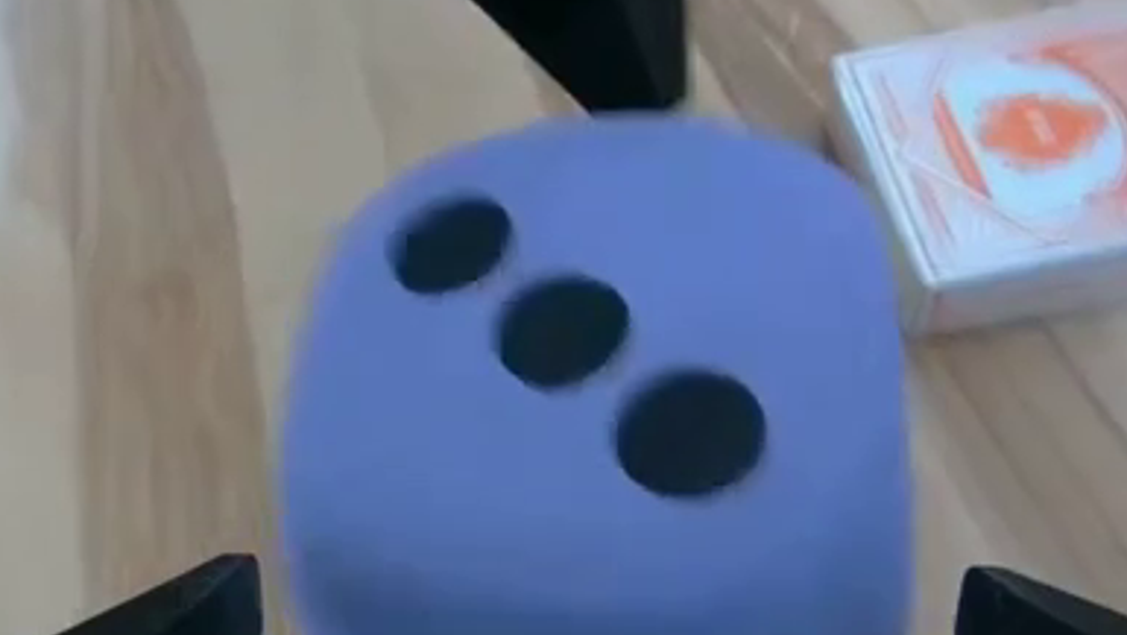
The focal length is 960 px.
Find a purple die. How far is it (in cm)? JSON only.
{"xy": [598, 437], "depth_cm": 11.0}
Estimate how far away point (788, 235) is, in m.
0.119
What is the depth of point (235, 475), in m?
0.214
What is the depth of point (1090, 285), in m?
0.185
